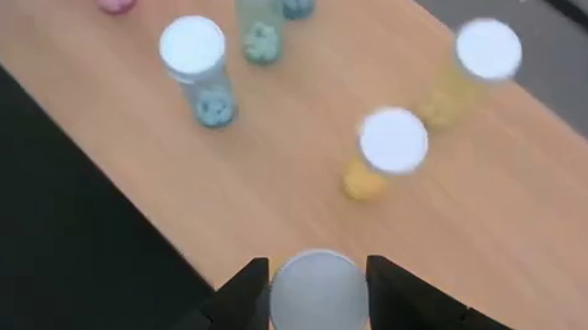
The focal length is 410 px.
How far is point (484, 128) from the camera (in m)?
0.221
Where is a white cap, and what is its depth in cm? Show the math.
Pixel: (488, 39)
Endpoints: (456, 50), (520, 50)
Size in the image = 520 - 456 = 64 px
True size ≈ 2.6 cm
Distance from the camera = focal length * true size / size in the image = 410 * 2.6 / 64 = 16.7 cm
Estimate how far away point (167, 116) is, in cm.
22.3
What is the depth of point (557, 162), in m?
0.218
